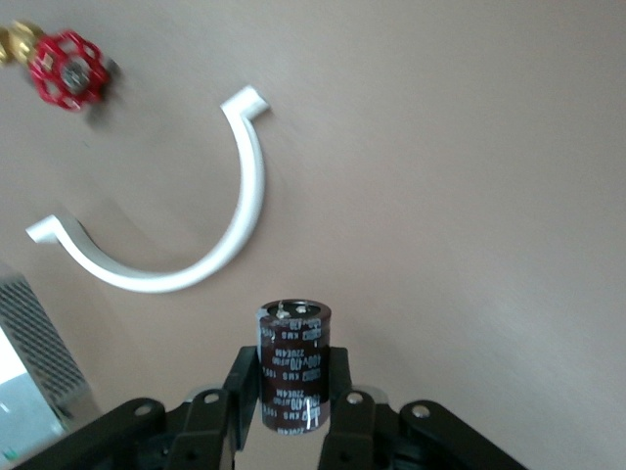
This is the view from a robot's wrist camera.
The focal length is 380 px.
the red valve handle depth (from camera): 25.0 centimeters
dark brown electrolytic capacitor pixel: (293, 362)
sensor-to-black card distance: Black card not visible
